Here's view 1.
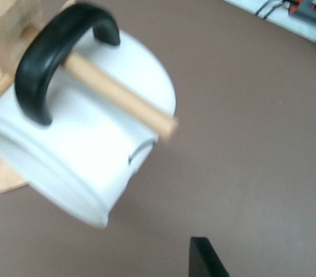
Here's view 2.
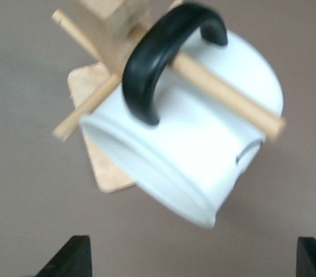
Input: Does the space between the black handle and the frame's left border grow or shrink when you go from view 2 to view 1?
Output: shrink
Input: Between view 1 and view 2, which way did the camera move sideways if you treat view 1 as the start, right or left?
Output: left
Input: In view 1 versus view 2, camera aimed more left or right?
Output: right
